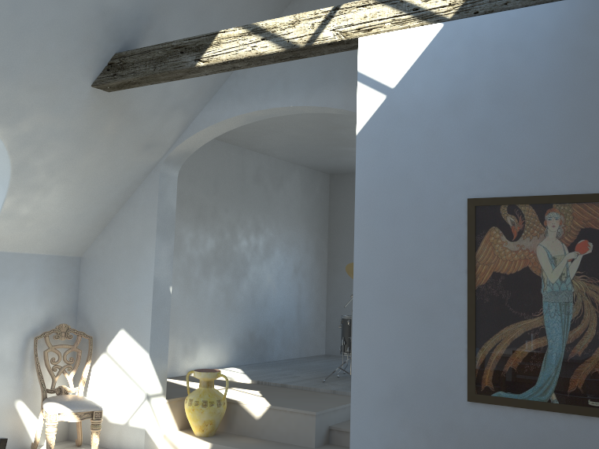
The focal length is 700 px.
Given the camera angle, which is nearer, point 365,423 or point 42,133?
point 365,423

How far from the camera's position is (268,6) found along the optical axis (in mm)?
5891

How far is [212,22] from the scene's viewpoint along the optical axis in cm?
565

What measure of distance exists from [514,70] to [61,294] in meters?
4.97

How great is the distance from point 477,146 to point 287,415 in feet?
12.0

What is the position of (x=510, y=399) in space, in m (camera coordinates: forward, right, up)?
(3.53, 1.04, -0.87)

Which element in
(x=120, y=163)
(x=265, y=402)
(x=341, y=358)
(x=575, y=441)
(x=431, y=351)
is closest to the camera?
(x=575, y=441)

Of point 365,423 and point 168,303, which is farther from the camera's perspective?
point 168,303

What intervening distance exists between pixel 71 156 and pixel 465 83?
11.6 feet

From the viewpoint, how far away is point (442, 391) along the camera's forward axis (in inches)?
146

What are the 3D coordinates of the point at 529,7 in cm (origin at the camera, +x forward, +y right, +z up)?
(365, 120, 114)

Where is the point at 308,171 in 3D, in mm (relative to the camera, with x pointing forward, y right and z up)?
(11045, 148, 837)

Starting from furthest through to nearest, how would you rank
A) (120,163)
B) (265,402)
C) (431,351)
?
(265,402), (120,163), (431,351)

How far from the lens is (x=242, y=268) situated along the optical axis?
373 inches

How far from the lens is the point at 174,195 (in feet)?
22.4

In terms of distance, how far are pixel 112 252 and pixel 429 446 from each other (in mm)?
4131

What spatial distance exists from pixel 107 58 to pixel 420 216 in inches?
113

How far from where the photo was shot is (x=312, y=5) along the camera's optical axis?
5.90 meters

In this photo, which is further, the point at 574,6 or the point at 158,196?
the point at 158,196

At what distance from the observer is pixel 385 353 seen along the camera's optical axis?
3.90 metres

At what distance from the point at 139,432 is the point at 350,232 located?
567 cm

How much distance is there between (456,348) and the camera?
3.70 m

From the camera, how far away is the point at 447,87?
12.6 feet
